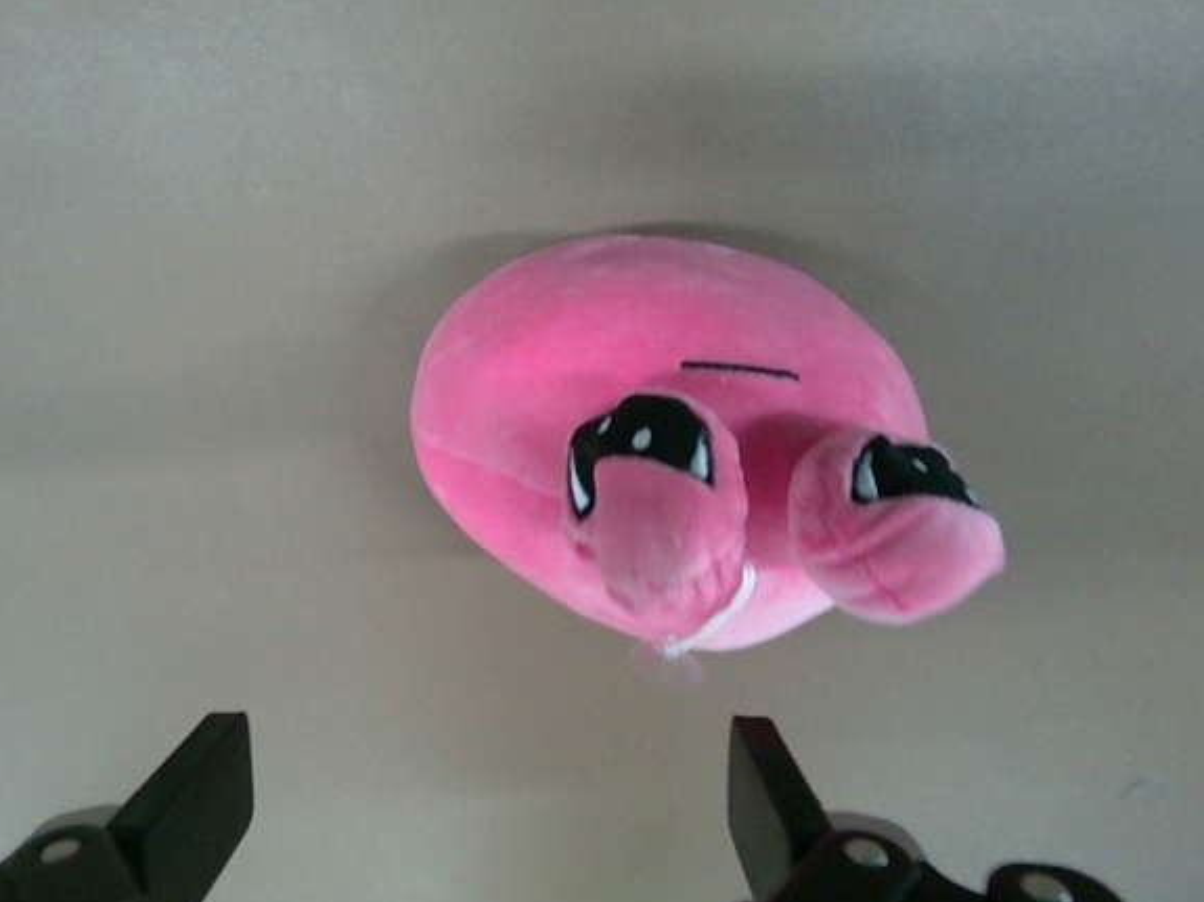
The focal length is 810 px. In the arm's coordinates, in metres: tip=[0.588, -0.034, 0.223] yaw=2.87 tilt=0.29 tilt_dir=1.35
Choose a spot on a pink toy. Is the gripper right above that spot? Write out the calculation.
Pink toy: at (662, 425)
Spot straight below the gripper: (502, 516)
Offset right in the picture: about 0.043 m
Offset up in the picture: about 0.051 m
Picture right, in the arm's axes = (cos(yaw), sin(yaw)) = (cos(2.87), sin(2.87)) = (-0.963, 0.268)
Picture up, in the arm's axes = (-sin(yaw), cos(yaw)) = (-0.268, -0.963)
Move = offset right * picture right + offset up * picture up = 0.043 * (-0.963, 0.268) + 0.051 * (-0.268, -0.963) = (-0.055, -0.038) m
Target = tip + move = (0.588, -0.034) + (-0.055, -0.038) = (0.533, -0.072) m
Distance to move = sqrt((-0.055)^2 + (-0.038)^2) = 0.067 m
Lined up (within 0.02 m)? 0.067 >= 0.02, so no
